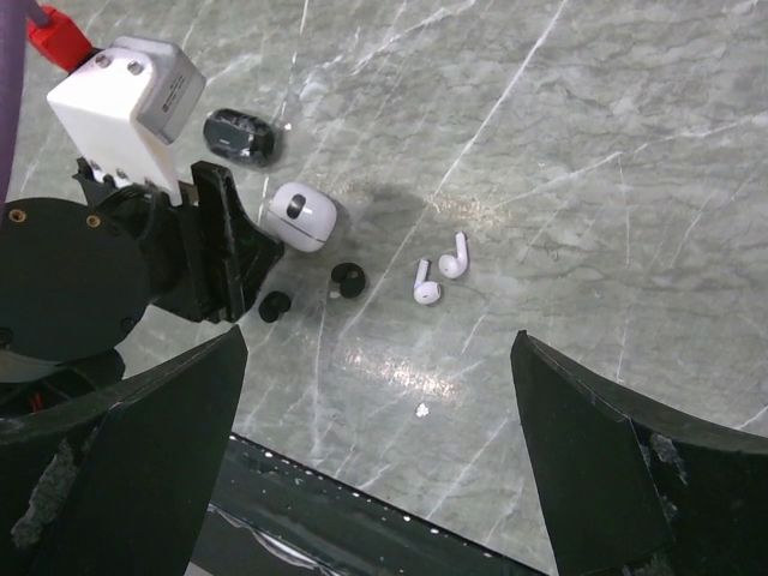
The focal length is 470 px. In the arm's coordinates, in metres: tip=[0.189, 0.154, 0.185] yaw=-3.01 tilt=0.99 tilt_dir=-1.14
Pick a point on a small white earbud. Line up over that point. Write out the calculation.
Small white earbud: at (427, 291)
Going straight down, the gripper lands at: (497, 326)
Error right in the picture ≈ -0.044 m
Error up in the picture ≈ 0.024 m
Picture right, in the arm's axes = (cos(yaw), sin(yaw)) = (cos(-3.01), sin(-3.01)) = (-0.991, -0.131)
Picture up, in the arm's axes = (-sin(yaw), cos(yaw)) = (0.131, -0.991)
Move = error right · picture right + error up · picture up = -0.044 · (-0.991, -0.131) + 0.024 · (0.131, -0.991) = (0.047, -0.018) m
Goal = tip + move = (0.189, 0.154) + (0.047, -0.018) = (0.236, 0.136) m
Length of the move = √(0.047² + (-0.018)²) = 0.050 m
Already lined up (within 0.02 m)? 0.050 ≥ 0.02, so no
